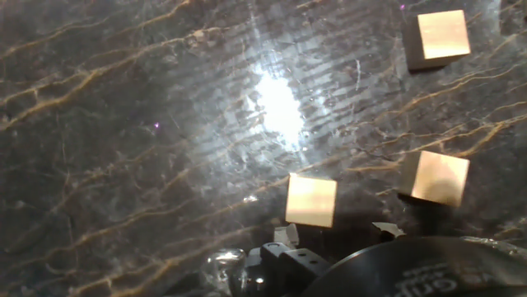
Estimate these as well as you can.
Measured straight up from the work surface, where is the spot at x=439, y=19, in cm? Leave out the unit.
3
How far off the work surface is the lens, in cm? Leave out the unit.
27
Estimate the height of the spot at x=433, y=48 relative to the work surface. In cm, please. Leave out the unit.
3
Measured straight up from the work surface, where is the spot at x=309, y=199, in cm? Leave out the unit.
3
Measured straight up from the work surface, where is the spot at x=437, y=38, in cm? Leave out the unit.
3
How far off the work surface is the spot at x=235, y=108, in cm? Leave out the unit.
0
